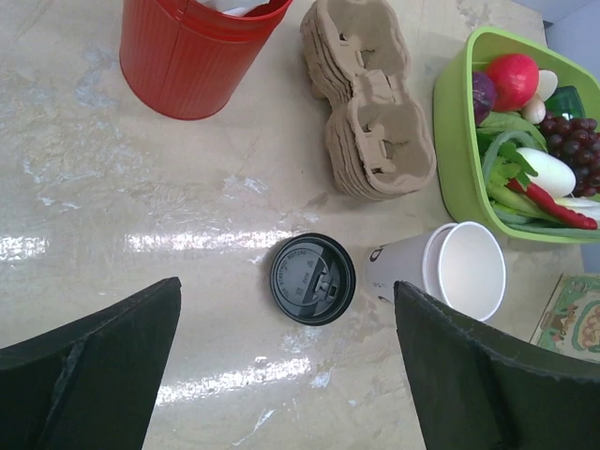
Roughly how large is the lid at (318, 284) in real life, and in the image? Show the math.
Physical size ~ 9.0 cm
Edges: (282, 248), (344, 310)
Size in the image = sqrt((344 - 282)**2 + (310 - 248)**2) = 88 px
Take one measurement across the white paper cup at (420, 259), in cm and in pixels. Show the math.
Physical size ~ 12.9 cm
Edges: (374, 250), (505, 277)
Size in the image = sqrt((505 - 374)**2 + (277 - 250)**2) = 134 px
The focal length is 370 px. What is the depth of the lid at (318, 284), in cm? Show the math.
Depth = focal length * physical size / size in the image = 370 * 9.0 / 88 = 37.8 cm
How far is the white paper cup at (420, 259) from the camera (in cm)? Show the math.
Depth = focal length * physical size / size in the image = 370 * 12.9 / 134 = 35.6 cm
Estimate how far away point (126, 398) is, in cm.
10.3
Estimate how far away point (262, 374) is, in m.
0.349
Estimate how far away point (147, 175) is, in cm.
32.3
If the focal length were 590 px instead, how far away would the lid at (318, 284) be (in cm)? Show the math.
Depth = focal length * physical size / size in the image = 590 * 9.0 / 88 = 60.3 cm
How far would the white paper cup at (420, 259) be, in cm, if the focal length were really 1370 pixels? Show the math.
Depth = focal length * physical size / size in the image = 1370 * 12.9 / 134 = 131.9 cm
